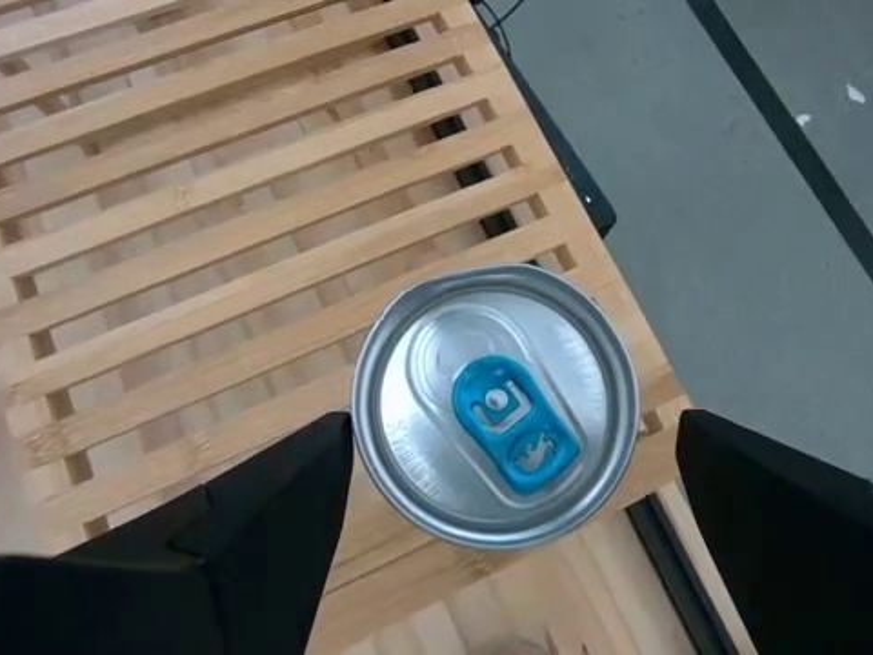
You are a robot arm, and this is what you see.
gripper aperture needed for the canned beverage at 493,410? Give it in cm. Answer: That'd be about 5.1 cm.
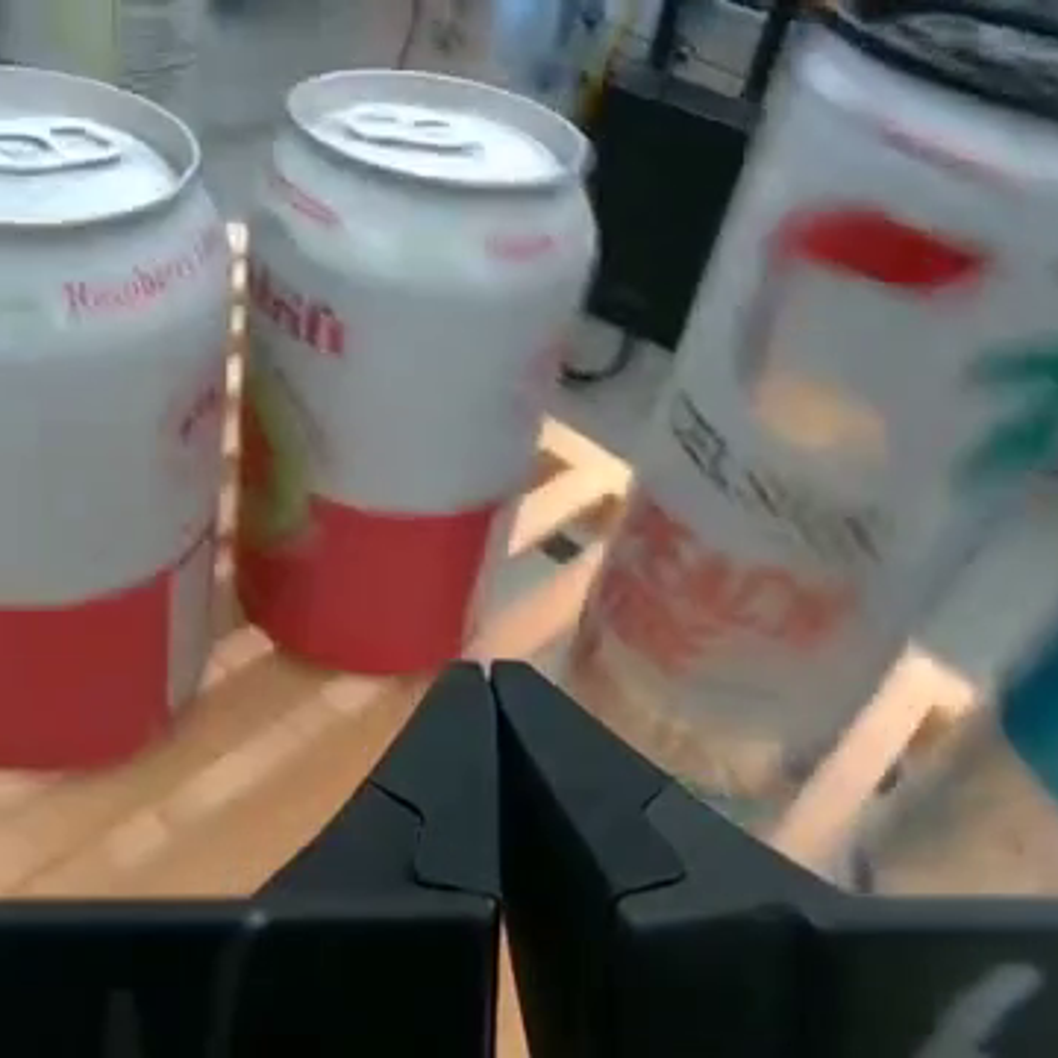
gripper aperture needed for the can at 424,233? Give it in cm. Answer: That'd be about 5.9 cm.
